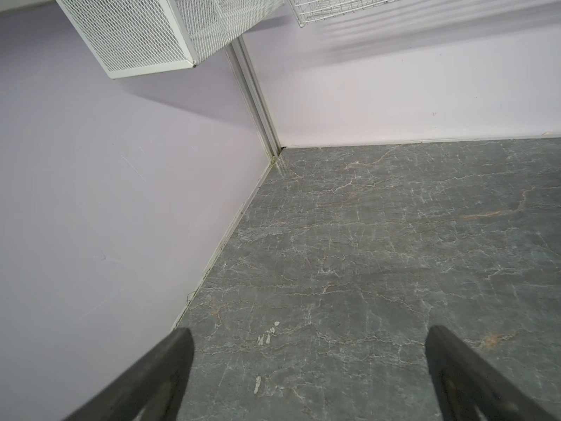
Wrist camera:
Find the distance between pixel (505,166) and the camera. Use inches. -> 14.6 inches.
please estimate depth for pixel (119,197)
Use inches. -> 14.6 inches.
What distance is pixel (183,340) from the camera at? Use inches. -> 3.7 inches.
